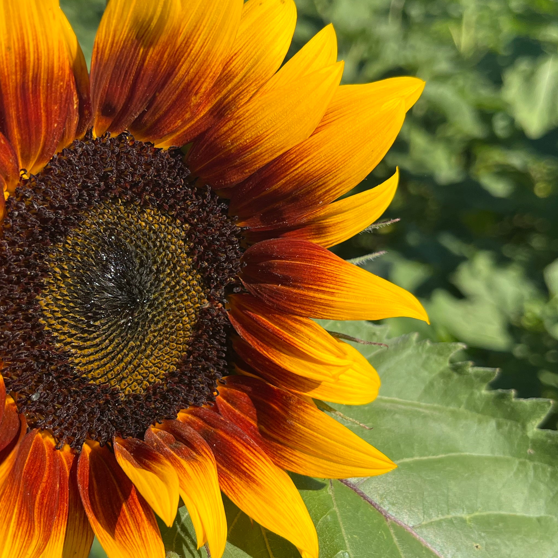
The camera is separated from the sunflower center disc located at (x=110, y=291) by 228 mm.
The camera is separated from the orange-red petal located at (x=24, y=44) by 193 mm.
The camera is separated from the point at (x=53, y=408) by 220 mm.
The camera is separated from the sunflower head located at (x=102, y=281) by 228 mm.
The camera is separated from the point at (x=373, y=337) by 245 mm.
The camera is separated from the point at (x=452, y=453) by 237 mm.
